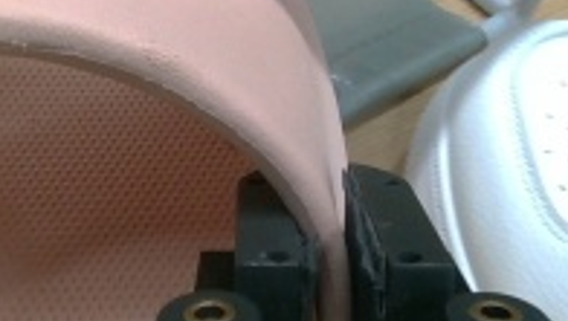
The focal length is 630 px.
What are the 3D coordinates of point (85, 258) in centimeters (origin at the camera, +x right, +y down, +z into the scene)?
(-4.3, 2.2, 13.6)

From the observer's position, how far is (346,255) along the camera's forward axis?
9.5 cm

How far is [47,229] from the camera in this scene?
134 millimetres

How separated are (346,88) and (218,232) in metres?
0.124

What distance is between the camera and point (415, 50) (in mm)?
269

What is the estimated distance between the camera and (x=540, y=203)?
0.165 m

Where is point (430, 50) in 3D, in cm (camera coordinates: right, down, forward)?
(6.1, -4.5, 26.9)

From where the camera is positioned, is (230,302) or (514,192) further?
(514,192)

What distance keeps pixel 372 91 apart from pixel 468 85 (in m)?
0.052

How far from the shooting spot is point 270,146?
0.084 meters

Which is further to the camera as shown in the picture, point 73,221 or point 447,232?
point 447,232

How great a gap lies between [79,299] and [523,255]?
0.362 ft

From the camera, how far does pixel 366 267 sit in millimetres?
85

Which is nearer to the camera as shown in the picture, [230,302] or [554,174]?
[230,302]

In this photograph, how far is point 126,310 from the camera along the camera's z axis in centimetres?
12.9

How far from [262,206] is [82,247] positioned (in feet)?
0.198

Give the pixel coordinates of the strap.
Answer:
[302,143]

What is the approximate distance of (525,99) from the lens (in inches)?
7.32
